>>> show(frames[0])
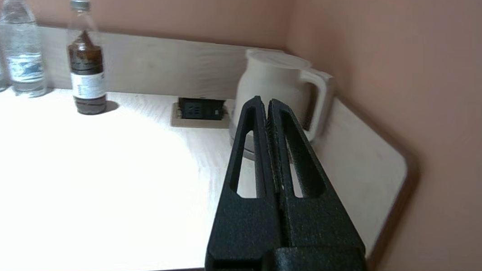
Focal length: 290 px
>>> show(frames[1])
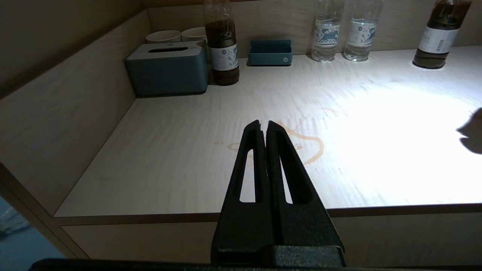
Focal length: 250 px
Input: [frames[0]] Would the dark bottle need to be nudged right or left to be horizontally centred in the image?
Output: Right
